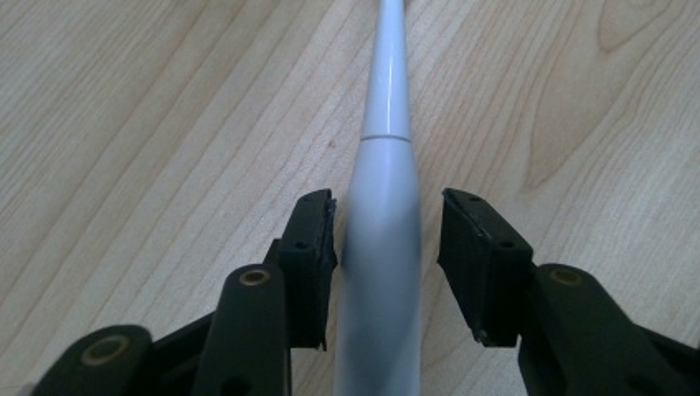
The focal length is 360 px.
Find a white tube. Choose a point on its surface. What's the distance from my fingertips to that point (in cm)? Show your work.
Where the fingertips would meet: at (380, 221), depth: about 11.4 cm
White tube: at (377, 350), depth: about 8.6 cm
Forward = object depth - fingertip depth = 8.6 - 11.4 = -2.8 cm
Right of the fingertips: about -0.3 cm
Down from the fingertips: about 2.9 cm
Straight-line distance = sqrt(forward^2 + right^2 + down^2) = sqrt((-2.8)^2 + (-0.3)^2 + 2.9^2) = 4.0 cm
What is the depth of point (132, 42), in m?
0.128
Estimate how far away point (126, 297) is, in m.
0.122
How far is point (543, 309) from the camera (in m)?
0.062
